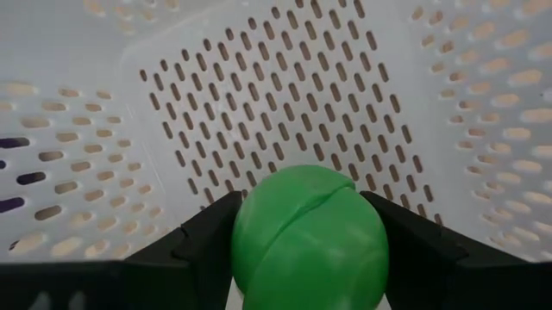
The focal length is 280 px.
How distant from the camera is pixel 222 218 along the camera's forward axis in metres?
0.082

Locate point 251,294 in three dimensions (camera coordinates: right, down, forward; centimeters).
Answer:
(-0.7, 3.4, 7.0)

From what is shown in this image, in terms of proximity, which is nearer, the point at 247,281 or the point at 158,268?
the point at 158,268

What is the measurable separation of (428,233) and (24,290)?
0.260 feet

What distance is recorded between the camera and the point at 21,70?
11.8 cm

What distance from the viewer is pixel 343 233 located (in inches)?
2.71

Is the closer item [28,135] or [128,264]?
[128,264]

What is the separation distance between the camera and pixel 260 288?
0.224 feet

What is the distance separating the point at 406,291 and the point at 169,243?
0.064 metres

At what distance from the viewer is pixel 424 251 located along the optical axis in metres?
0.068

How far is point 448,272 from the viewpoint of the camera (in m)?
0.060

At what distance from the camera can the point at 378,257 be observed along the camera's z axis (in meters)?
0.071

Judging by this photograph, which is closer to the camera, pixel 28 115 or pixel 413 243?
pixel 413 243

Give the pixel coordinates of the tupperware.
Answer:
[285,95]

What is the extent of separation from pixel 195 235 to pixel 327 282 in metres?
0.034

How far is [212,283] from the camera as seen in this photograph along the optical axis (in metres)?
0.073

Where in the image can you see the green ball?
[311,237]

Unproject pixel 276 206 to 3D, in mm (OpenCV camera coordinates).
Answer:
(0, 13, 74)
